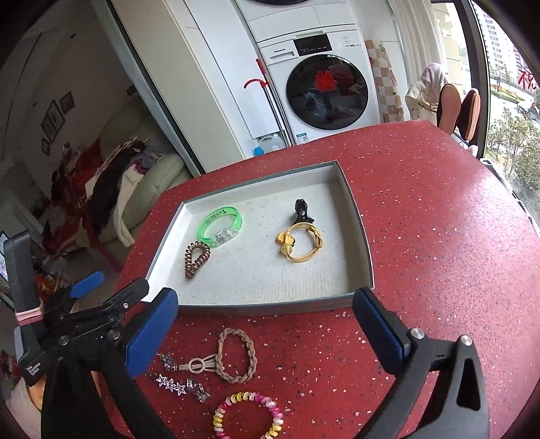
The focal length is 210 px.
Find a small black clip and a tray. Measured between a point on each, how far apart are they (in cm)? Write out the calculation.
Small black clip: at (300, 206), depth ≈ 25.4 cm
Tray: at (246, 276), depth ≈ 24.5 cm
Gap in the image plane ≈ 10.8 cm
Depth gap = 25.4 - 24.5 = 0.9 cm
Distance = sqrt(gap in the image plane^2 + depth gap^2) = sqrt(10.8^2 + 0.9^2) = 10.8 cm
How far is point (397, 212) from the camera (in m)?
0.227
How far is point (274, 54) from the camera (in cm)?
82.8
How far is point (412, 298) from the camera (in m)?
0.156
